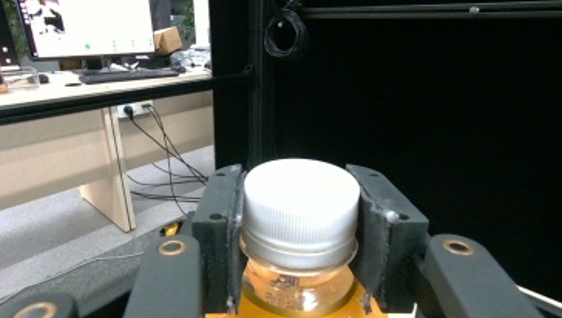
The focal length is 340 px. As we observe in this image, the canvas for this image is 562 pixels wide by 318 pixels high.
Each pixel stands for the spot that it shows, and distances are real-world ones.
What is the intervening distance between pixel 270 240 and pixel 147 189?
2.176 metres

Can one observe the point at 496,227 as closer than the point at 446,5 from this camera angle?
No

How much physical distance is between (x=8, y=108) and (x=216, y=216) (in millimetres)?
974

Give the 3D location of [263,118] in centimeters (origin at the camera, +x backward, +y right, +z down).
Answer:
(-143.7, -7.8, -17.4)

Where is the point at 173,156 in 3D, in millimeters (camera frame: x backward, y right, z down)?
(-1721, -559, -11)

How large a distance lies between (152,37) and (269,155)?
0.939 metres

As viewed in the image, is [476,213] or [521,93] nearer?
[521,93]

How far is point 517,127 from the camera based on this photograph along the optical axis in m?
0.965

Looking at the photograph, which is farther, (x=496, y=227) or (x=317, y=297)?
(x=496, y=227)

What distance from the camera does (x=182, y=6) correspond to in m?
3.686

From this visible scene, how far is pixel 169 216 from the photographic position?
1813 millimetres

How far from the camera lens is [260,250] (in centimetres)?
7.5

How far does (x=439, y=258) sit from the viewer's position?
0.062 metres

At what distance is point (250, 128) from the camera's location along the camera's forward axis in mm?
1483

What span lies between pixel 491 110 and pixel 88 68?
178.3cm

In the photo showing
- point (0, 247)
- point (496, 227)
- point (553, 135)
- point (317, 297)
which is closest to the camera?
point (317, 297)

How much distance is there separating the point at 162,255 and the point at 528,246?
1260mm

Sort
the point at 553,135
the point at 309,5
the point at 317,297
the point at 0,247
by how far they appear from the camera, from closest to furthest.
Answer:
the point at 317,297 → the point at 553,135 → the point at 309,5 → the point at 0,247

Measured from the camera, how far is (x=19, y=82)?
1.318 meters

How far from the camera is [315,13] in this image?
1.206 metres

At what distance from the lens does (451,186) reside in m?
1.114

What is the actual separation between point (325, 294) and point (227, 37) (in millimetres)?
1328

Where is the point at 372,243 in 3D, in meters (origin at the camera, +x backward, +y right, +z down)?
(-0.076, 0.021, 0.019)
